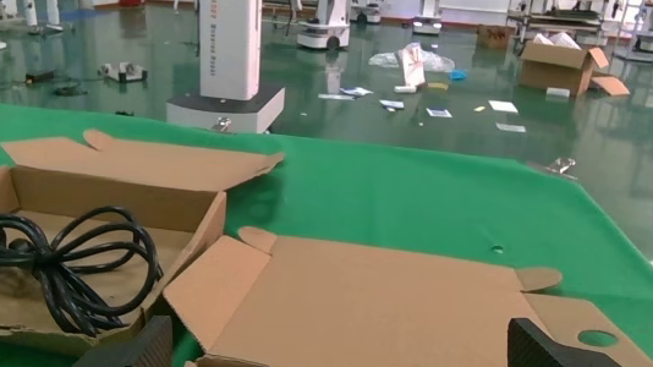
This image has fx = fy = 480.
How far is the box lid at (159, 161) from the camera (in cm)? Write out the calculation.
Real span ≈ 30.7 cm
Opposite edges: (6, 143), (258, 174)
Apparent span = √((258 − 6)² + (174 − 143)²) = 254 px
Distance from the camera = focal length × real span / apparent span = 480 × 30.7 / 254 = 58.0 cm
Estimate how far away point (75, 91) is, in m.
3.705
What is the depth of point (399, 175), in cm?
68.7
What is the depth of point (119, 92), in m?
3.735
